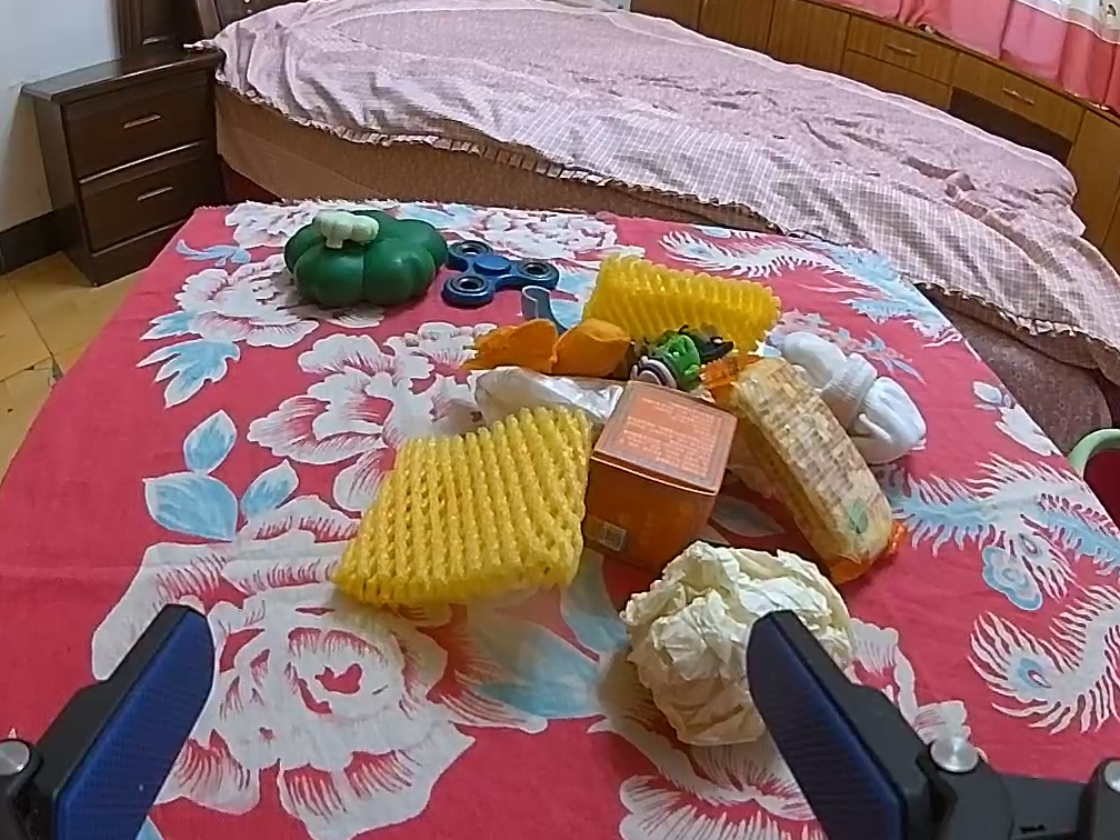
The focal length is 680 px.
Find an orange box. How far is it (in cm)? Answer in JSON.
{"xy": [661, 451], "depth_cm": 22.1}
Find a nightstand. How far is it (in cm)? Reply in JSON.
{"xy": [125, 130], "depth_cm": 134.1}
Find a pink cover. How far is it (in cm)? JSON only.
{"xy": [687, 100], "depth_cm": 124.3}
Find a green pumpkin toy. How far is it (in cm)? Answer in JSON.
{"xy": [347, 256], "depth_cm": 36.2}
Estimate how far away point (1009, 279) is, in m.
0.63
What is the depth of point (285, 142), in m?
1.33
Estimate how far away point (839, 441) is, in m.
0.24
